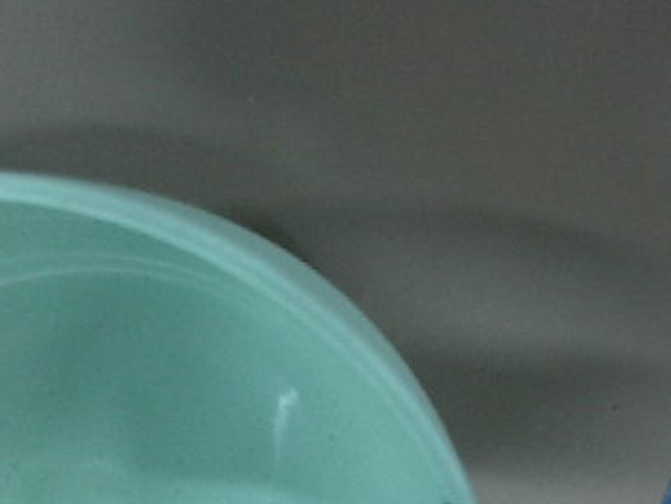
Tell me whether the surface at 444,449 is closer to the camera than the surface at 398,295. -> Yes.
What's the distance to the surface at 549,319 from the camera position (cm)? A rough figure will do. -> Roughly 19 cm from the viewpoint.
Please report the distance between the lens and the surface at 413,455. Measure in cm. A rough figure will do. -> 17 cm.
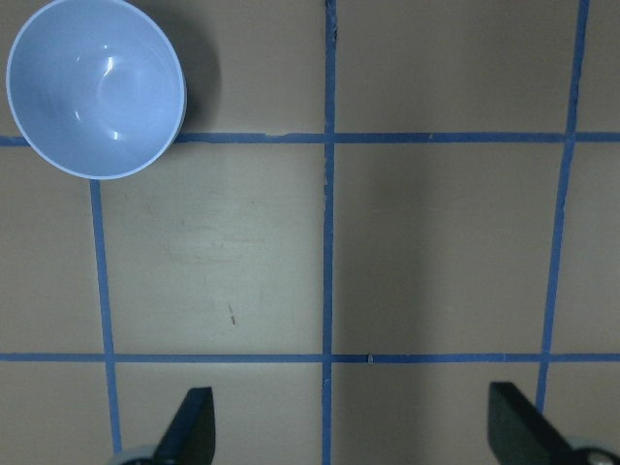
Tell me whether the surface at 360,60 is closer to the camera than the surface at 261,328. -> Yes.
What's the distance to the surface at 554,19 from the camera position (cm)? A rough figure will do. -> Roughly 44 cm from the viewpoint.
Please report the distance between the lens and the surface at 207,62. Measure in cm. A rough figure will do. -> 45 cm.
